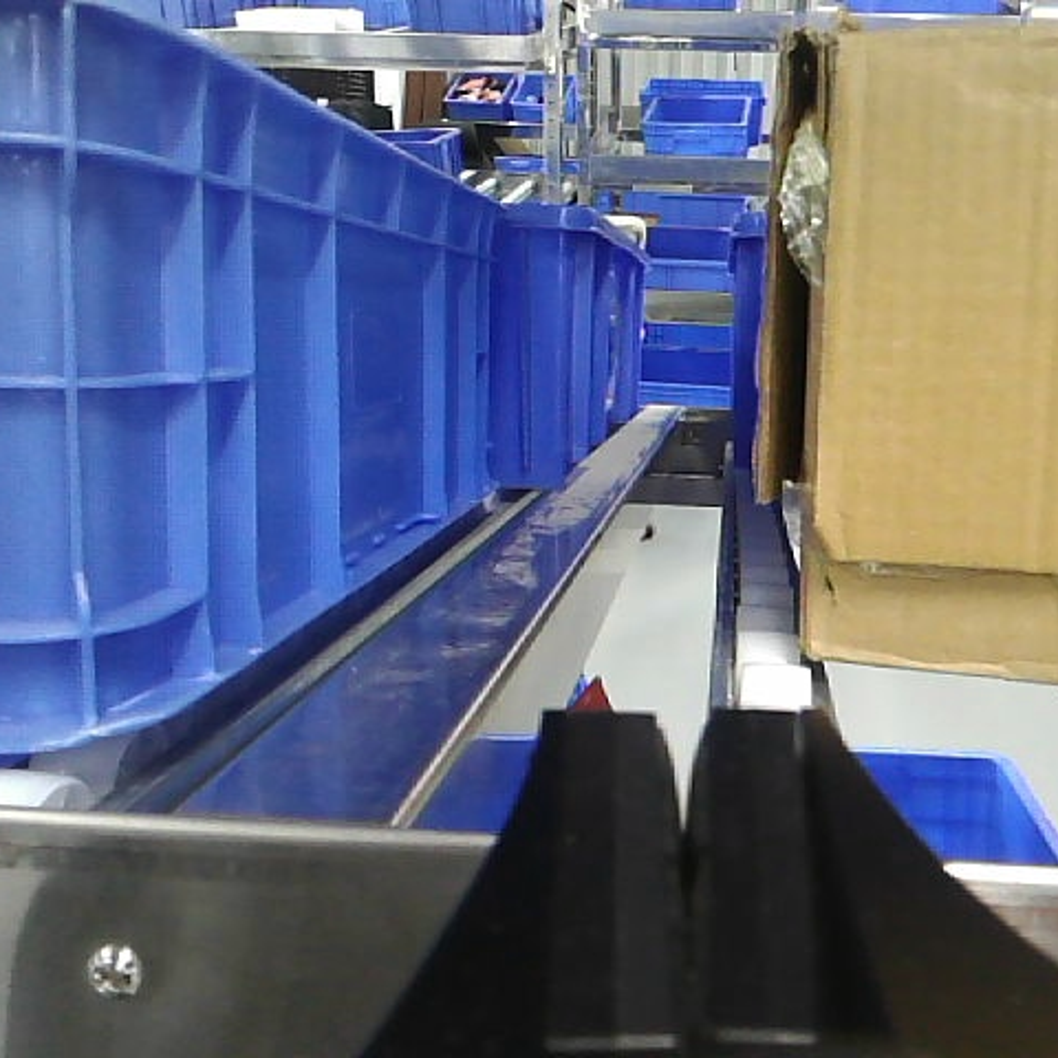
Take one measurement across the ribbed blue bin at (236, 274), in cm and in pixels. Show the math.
Actual span ≈ 16.0 cm
Edge pixels: (236, 62), (236, 668)
Span in pixels = 668 − 62 = 606 px
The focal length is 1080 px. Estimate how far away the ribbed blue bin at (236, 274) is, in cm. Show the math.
Distance = focal length × actual span / span in pixels = 1080 × 16.0 / 606 = 28.5 cm
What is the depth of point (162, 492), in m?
0.272
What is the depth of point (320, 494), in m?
0.358
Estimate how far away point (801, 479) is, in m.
0.360
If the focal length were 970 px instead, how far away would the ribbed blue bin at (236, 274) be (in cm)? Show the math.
Distance = focal length × actual span / span in pixels = 970 × 16.0 / 606 = 25.6 cm
